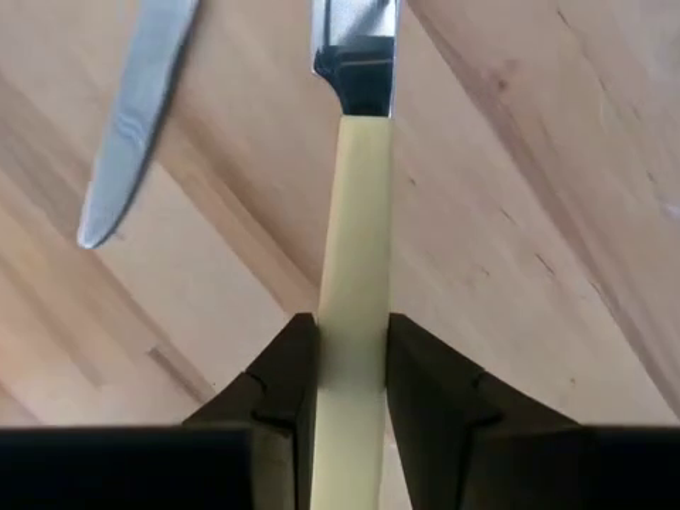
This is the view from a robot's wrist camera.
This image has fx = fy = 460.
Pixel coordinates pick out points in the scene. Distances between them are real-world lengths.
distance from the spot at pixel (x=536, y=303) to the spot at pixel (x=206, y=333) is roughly 0.121 metres
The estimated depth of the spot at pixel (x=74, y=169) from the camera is 0.153 metres.
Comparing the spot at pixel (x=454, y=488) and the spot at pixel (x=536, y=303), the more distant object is the spot at pixel (x=536, y=303).
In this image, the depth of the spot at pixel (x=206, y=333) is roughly 0.170 metres.
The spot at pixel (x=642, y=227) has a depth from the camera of 0.160 metres.
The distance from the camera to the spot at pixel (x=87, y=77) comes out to 0.145 metres.
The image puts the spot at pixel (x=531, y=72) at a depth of 0.146 metres.
